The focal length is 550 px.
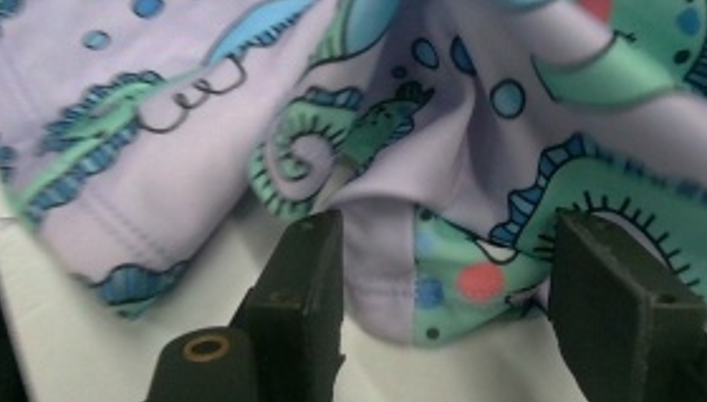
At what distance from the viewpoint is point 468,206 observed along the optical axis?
4.61 inches

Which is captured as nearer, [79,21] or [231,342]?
[231,342]

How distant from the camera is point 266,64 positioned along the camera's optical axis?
0.12m

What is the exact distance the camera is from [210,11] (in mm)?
156

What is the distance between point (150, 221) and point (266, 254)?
27mm

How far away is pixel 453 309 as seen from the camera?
0.12 metres

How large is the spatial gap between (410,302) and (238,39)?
0.08m

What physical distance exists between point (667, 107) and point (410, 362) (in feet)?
0.23

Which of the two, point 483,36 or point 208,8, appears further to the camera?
point 208,8

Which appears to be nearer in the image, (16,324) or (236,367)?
(236,367)

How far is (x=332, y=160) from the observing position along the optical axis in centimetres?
10.4

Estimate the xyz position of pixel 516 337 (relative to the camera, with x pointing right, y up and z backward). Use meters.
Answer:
(0.035, -0.029, -0.114)

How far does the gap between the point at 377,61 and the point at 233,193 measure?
0.04 metres

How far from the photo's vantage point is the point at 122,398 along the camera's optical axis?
0.12m

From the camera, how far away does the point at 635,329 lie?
6.8cm

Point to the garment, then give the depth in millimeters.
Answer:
(433,261), 115 millimeters

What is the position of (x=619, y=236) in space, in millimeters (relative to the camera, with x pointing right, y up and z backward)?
(42, -6, -83)

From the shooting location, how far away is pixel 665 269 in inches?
2.88
